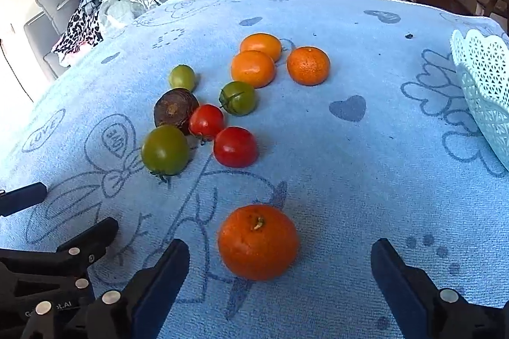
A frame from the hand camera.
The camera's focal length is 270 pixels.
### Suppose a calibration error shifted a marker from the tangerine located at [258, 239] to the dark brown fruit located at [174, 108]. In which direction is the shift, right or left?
left

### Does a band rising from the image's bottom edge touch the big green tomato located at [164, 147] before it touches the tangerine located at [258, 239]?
no

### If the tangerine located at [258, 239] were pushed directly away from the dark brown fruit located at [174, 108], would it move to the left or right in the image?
right

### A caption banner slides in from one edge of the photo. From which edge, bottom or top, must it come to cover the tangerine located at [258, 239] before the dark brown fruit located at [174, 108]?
bottom

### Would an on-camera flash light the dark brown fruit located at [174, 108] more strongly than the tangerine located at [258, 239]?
no

